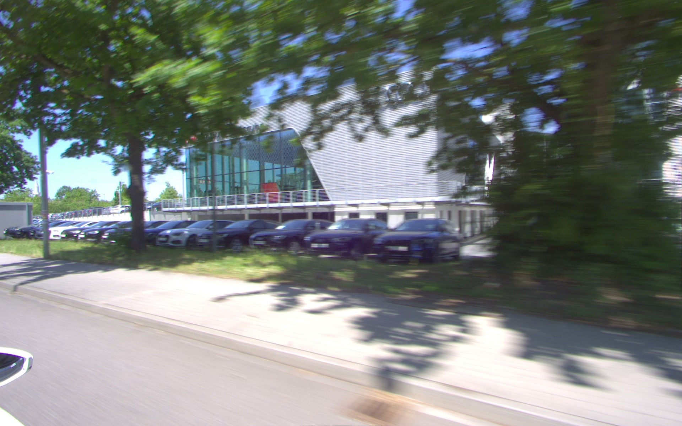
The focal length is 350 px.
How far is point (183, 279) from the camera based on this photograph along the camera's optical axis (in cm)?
773

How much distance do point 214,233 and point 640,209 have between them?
474 inches

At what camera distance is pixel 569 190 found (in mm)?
5290

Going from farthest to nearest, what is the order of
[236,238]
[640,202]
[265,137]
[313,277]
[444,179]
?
1. [444,179]
2. [236,238]
3. [265,137]
4. [313,277]
5. [640,202]

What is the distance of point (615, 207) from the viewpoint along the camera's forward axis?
16.6 ft

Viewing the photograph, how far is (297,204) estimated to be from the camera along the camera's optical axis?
29.5 metres

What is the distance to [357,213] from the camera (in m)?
28.6

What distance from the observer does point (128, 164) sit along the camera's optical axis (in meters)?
11.7

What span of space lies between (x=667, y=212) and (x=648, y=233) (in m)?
0.36

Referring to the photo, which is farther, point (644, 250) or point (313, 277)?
point (313, 277)

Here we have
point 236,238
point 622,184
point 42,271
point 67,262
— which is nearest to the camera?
point 622,184

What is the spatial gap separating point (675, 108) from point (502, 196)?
3.13m

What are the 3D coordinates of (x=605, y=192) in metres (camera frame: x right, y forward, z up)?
(3.87, 5.12, 0.38)

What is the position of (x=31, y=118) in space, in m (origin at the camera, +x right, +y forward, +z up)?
(-10.15, 11.40, 3.17)

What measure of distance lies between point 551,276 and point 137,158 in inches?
485

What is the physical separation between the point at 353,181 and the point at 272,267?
2100 centimetres

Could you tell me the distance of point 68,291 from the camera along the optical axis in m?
6.82

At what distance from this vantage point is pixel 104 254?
12.0 meters

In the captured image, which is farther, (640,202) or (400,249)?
(400,249)

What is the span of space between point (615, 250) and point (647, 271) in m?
0.64

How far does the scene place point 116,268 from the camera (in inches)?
375

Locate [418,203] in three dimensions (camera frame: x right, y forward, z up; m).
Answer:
(5.47, 24.61, 1.09)

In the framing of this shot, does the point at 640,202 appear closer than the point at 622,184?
No
